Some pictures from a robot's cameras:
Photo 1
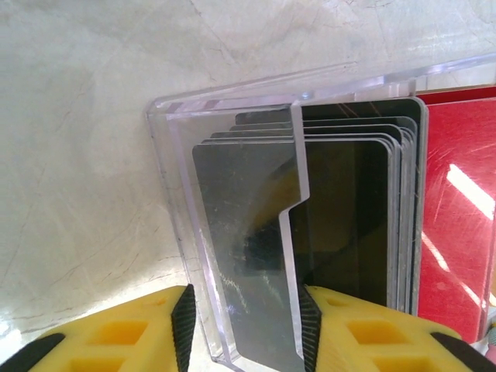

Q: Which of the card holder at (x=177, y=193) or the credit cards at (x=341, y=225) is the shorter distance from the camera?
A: credit cards
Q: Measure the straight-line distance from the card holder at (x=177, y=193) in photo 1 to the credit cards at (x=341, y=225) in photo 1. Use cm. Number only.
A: 5.4
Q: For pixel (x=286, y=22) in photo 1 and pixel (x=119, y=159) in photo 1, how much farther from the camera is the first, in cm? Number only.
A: 2.1
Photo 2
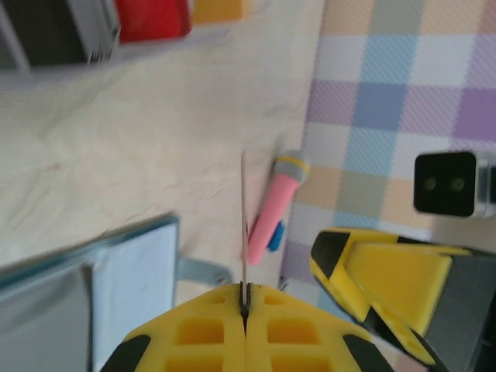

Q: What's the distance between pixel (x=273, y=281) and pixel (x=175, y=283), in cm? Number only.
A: 36.6
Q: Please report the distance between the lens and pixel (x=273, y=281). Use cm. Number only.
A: 60.0
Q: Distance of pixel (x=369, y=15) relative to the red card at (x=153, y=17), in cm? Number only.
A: 60.0
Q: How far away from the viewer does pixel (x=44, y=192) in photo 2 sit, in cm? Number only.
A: 15.2
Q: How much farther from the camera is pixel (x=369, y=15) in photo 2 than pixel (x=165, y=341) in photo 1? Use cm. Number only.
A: 51.6
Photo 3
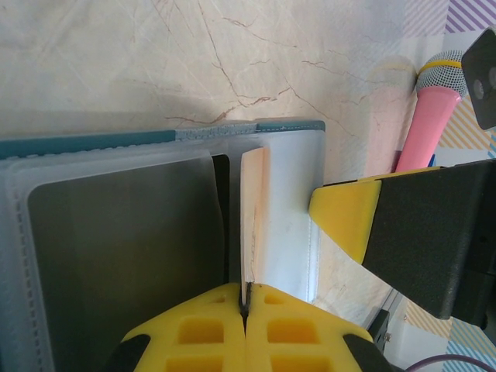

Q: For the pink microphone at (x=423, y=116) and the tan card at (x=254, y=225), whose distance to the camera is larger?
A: pink microphone
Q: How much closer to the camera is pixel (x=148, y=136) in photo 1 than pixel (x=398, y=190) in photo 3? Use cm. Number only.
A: 2.3
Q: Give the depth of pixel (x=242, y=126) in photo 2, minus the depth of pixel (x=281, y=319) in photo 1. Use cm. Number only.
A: 24.5
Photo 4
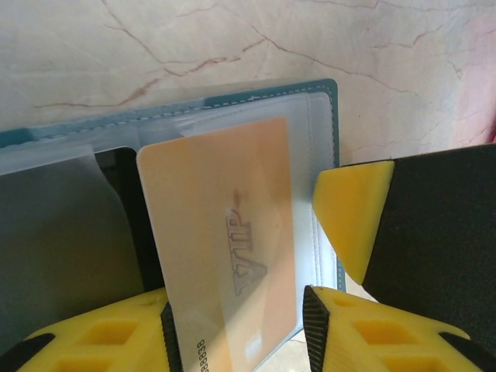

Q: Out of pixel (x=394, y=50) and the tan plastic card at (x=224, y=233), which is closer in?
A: tan plastic card at (x=224, y=233)
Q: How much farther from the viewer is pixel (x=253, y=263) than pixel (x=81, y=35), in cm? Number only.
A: 2.9
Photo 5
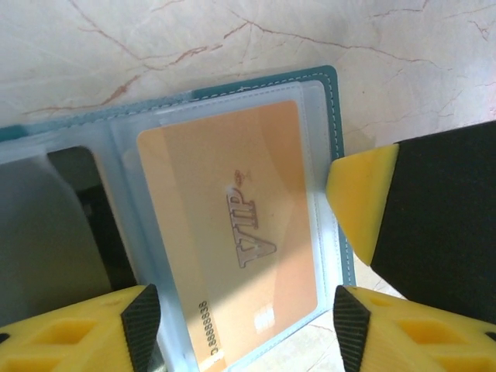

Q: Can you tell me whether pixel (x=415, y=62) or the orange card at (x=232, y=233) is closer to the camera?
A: orange card at (x=232, y=233)
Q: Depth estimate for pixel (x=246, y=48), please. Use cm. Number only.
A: 9.8
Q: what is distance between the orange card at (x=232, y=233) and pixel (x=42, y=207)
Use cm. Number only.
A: 5.4
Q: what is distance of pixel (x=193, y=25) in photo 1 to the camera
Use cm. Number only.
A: 9.3
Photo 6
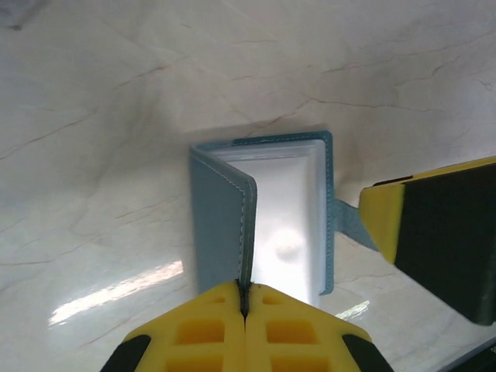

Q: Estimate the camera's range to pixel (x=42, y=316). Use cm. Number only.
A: 14.8
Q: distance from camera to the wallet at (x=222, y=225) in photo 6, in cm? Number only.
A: 10.6
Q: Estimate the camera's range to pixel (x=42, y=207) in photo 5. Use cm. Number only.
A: 7.7
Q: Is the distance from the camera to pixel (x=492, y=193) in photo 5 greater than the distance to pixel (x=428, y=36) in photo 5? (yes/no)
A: No.
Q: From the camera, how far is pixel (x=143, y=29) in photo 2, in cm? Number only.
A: 12.0
